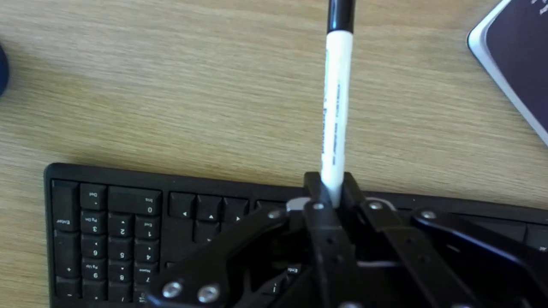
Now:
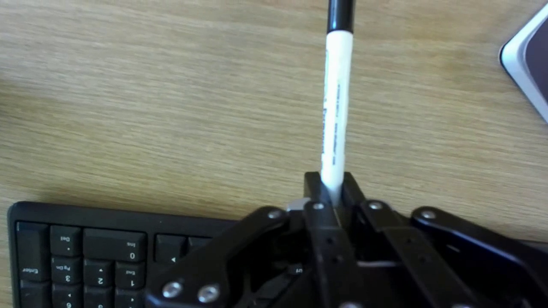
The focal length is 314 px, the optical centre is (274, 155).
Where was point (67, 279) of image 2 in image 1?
[94, 230]
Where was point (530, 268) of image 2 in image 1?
on the gripper
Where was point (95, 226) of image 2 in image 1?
[118, 184]
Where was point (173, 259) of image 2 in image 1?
[184, 213]
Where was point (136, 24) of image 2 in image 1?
[153, 10]
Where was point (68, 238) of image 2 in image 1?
[96, 194]
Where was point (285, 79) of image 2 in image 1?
[281, 60]
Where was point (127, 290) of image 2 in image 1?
[145, 240]
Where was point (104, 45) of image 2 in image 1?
[126, 29]
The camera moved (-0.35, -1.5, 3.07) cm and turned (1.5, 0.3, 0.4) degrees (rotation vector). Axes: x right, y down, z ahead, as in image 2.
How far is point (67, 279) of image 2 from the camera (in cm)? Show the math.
Same point in image 1: (94, 230)
Lens distortion: small
Corrected for the turn = (94, 230) rotated by (-1.5, -0.3, -0.4) degrees = (91, 240)
Disparity in y = 240 − 279 = -39 px
Pixels from centre = 240 − 155 = 85 px
Depth = (focal length × move down − pixels from centre × move ahead) / disparity = (314 × (-1.5) − 85 × 3.07) / (-39) = (-471 − 260.95) / (-39) = -731.95 / (-39) = 18.8 cm
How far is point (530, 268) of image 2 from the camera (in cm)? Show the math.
Same point in image 1: it moves with the camera, so can't triangulate
Depth by eye ≈ 9.3 cm
